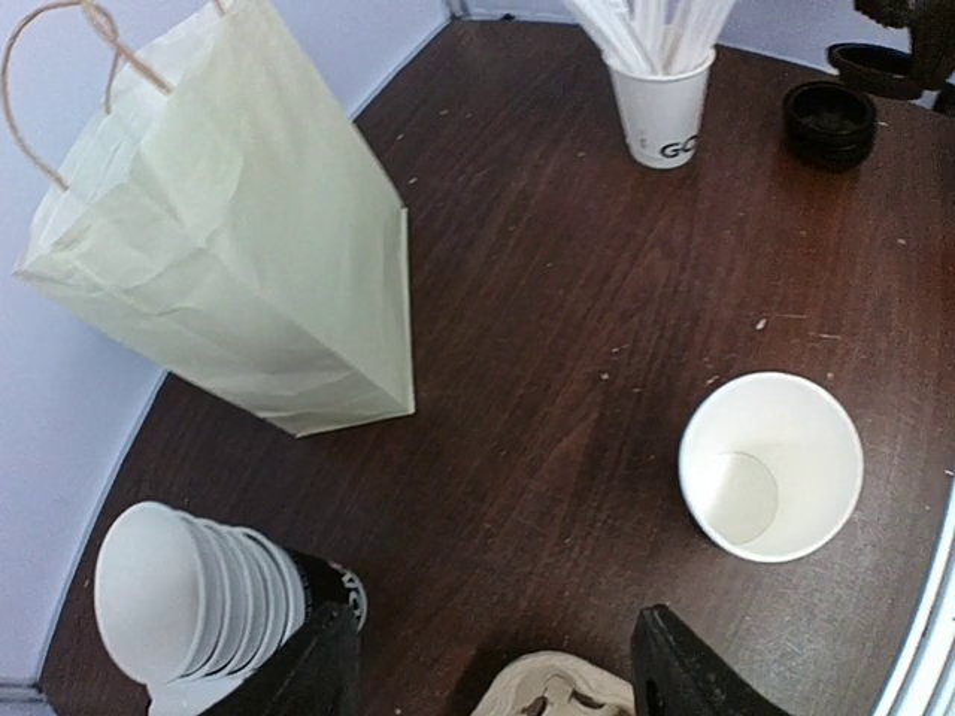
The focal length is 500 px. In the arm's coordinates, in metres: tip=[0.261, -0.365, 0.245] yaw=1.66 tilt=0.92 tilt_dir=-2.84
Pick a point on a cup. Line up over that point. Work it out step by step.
Cup: pixel (770, 448)
Spot straight below the gripper: (594, 611)
Gap right in the image ≈ 0.118 m
Gap up in the image ≈ 0.087 m
Image right, in the arm's axes = (cos(yaw), sin(yaw)) = (cos(1.66), sin(1.66)) = (-0.089, 0.996)
Image up, in the arm's axes = (-sin(yaw), cos(yaw)) = (-0.996, -0.089)
Move = gap right × image right + gap up × image up = 0.118 × (-0.089, 0.996) + 0.087 × (-0.996, -0.089) = (-0.097, 0.110) m
Goal = tip + move = (0.261, -0.365) + (-0.097, 0.110) = (0.164, -0.255) m
Length of the move = √((-0.097)² + 0.110²) = 0.147 m
Lined up before moving (within 0.02 m)? 0.147 ≥ 0.02, so no
